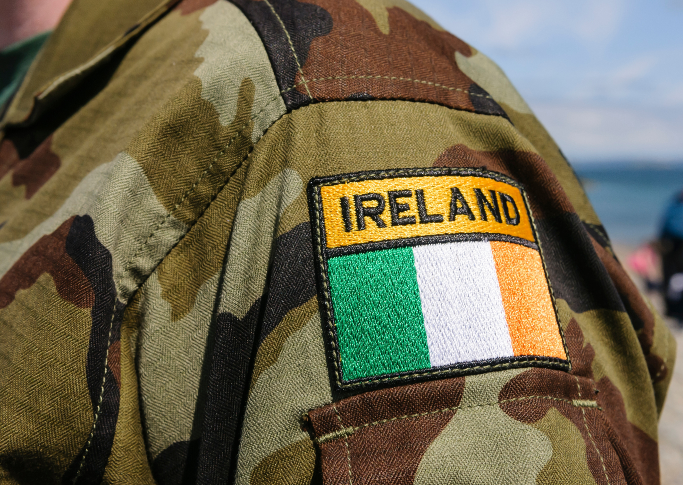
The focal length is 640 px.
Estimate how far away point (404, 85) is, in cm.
26.0
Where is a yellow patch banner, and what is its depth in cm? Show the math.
Location: (421, 208)
Edges: (322, 210), (525, 206)
Size in the image = √((525 − 322)² + (210 − 206)²) = 203 px
Physical size ≈ 7.3 cm
Distance = focal length × physical size ÷ size in the image = 640 × 7.3 ÷ 203 = 23.0 cm
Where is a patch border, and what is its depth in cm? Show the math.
Location: (404, 243)
Edges: (306, 193), (568, 370)
Size in the image = √((568 − 306)² + (370 − 193)²) = 316 px
Physical size ≈ 11.2 cm
Distance = focal length × physical size ÷ size in the image = 640 × 11.2 ÷ 316 = 22.7 cm
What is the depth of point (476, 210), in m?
0.23
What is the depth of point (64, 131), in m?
0.33
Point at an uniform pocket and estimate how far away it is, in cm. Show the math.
Location: (470, 432)
Edges: (314, 434), (604, 429)
Size in the image = √((604 − 314)² + (434 − 429)²) = 290 px
Physical size ≈ 9.9 cm
Distance = focal length × physical size ÷ size in the image = 640 × 9.9 ÷ 290 = 21.8 cm
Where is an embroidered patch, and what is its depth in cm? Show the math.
Location: (430, 275)
Edges: (311, 225), (559, 328)
Size in the image = √((559 − 311)² + (328 − 225)²) = 269 px
Physical size ≈ 9.5 cm
Distance = focal length × physical size ÷ size in the image = 640 × 9.5 ÷ 269 = 22.6 cm
